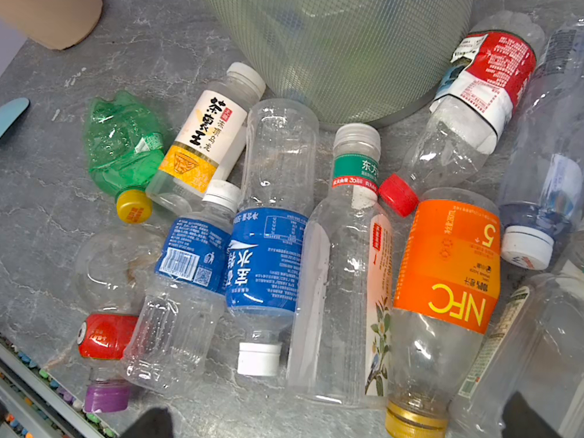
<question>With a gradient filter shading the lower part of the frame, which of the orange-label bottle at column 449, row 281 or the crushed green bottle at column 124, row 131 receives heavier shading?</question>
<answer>the orange-label bottle</answer>
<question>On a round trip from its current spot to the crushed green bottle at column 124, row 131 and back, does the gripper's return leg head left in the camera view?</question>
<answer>no</answer>
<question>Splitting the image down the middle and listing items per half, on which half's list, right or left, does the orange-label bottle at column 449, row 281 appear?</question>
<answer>right</answer>
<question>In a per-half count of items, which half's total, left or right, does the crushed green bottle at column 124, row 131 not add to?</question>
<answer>right</answer>
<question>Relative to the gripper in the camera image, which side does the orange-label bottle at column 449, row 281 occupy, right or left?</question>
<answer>right</answer>
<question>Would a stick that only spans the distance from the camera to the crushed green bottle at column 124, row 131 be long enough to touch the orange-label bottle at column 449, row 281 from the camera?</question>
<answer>yes</answer>
